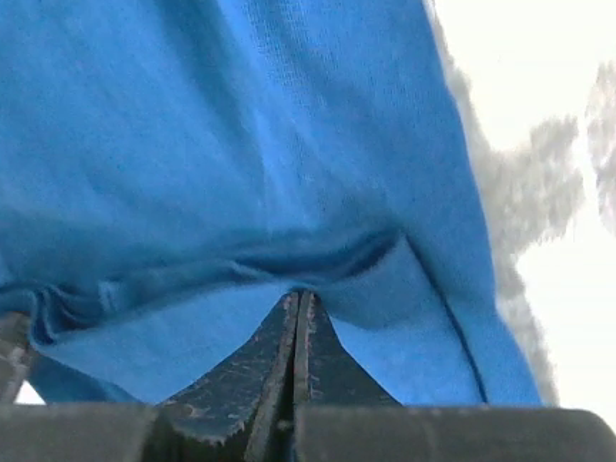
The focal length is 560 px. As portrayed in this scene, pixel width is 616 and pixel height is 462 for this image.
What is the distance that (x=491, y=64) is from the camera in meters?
0.135

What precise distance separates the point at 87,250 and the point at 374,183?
12.3cm

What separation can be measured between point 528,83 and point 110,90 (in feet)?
0.413

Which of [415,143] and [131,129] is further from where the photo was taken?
[131,129]

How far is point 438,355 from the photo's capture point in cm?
16.9

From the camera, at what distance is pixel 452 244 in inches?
6.04

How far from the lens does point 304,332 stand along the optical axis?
11.3cm

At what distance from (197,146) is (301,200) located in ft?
0.129

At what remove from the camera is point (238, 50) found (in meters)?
0.153

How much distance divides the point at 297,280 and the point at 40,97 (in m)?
0.109

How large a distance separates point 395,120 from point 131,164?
0.094 m

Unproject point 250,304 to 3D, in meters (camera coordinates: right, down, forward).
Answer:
(-0.019, 0.024, 0.185)

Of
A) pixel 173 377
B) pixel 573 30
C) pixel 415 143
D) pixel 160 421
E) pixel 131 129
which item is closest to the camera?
pixel 160 421

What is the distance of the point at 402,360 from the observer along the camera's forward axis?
0.173 meters

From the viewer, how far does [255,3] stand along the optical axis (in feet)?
0.463

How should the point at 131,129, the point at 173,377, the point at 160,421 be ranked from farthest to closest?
the point at 173,377, the point at 131,129, the point at 160,421

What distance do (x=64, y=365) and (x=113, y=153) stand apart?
0.108 meters

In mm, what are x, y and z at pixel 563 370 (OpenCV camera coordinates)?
(75, 41, 162)

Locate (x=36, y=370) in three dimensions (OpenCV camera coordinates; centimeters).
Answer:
(-12.0, 6.2, 24.8)

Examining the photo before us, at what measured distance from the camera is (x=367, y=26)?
13.7cm

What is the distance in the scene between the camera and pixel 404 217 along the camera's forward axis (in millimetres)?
154

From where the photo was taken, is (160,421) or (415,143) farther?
(415,143)

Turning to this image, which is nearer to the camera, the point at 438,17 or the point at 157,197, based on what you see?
the point at 438,17
